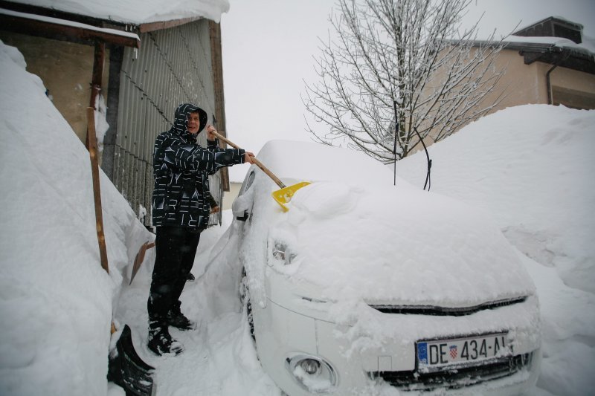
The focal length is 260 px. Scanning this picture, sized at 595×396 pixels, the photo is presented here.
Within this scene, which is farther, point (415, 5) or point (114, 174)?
point (415, 5)

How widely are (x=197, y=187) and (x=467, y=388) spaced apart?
212cm

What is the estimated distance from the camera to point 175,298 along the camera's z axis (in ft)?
6.80

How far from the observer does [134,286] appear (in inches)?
103

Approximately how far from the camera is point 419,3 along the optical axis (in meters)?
6.18

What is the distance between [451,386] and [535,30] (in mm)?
20229

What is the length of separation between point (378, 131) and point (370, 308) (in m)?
7.36

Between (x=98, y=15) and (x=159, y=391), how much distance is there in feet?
13.3

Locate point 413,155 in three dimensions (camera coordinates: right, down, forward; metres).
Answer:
(2.86, -1.04, 6.43)

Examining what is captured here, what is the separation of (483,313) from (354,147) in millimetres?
7242

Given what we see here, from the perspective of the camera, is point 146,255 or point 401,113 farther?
point 401,113

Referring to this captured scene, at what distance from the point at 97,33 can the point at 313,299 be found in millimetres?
3961

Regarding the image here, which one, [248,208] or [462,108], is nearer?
[248,208]

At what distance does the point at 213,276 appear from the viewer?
253 centimetres

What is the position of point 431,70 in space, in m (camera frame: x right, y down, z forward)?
(3.26, -3.12, 6.38)

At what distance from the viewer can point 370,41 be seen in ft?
21.7

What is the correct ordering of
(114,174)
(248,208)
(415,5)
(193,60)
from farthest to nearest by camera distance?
1. (193,60)
2. (415,5)
3. (114,174)
4. (248,208)

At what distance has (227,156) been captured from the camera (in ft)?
6.72

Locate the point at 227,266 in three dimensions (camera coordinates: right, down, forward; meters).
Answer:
(-0.68, 0.67, 2.55)

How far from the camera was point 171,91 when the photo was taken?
18.8ft

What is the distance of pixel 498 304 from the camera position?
143cm

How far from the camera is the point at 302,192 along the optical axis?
1.70m

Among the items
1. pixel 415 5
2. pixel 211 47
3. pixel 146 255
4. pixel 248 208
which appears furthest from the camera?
pixel 211 47
